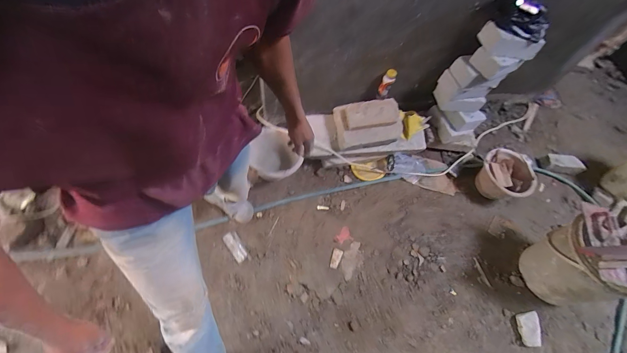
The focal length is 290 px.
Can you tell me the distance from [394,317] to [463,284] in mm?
386

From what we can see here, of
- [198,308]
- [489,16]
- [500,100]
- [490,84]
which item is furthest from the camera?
[500,100]

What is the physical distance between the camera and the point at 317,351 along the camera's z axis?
3.714ft

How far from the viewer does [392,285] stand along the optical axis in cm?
129.1

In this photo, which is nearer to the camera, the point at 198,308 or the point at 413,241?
the point at 198,308

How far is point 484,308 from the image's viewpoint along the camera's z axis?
1.300 meters

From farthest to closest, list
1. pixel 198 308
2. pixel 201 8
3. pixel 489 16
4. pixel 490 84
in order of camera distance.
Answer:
pixel 490 84, pixel 489 16, pixel 198 308, pixel 201 8

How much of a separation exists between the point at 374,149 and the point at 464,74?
527 mm

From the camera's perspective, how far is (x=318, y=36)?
106.3 centimetres

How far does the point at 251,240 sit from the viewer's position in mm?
1301

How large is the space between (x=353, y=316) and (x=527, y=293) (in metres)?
0.865

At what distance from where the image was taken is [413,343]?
1.191m

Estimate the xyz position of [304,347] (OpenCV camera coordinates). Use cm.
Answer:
(-3.4, 66.7, 113.6)

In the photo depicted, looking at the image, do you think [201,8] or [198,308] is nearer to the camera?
[201,8]

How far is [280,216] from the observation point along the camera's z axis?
137.7 cm

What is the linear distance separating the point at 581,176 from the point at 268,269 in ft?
7.404

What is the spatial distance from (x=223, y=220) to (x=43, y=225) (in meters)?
0.751

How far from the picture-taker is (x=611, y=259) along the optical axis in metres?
1.016

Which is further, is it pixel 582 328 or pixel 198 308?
pixel 582 328

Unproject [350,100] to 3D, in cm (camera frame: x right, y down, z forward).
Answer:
(17.5, -35.9, 137.3)

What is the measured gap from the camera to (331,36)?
1065 mm

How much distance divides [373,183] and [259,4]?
1.332m

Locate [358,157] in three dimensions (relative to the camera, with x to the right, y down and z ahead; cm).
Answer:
(24.0, -10.2, 154.2)
